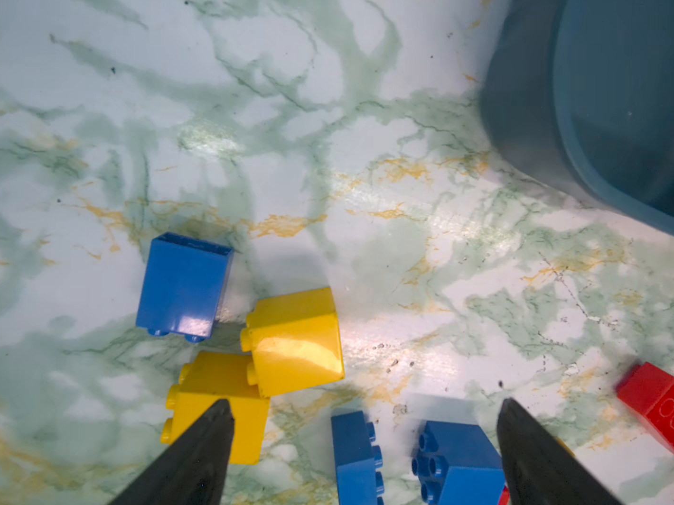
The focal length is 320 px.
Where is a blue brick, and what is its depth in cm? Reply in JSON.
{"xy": [459, 472], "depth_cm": 17.4}
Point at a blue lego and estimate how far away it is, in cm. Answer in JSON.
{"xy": [187, 272], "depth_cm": 14.2}
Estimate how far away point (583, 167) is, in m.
0.113
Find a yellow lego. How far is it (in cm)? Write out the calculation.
Pixel: (212, 379)
Edges: (167, 396), (267, 414)
Apparent size = sqrt((267 - 167)**2 + (414 - 396)**2) = 102 px
True size ~ 4.4 cm
Depth = focal length * true size / apparent size = 320 * 4.4 / 102 = 13.8 cm
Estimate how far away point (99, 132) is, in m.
0.139
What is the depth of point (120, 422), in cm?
16.4
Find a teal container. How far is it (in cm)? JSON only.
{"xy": [642, 88], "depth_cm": 18.3}
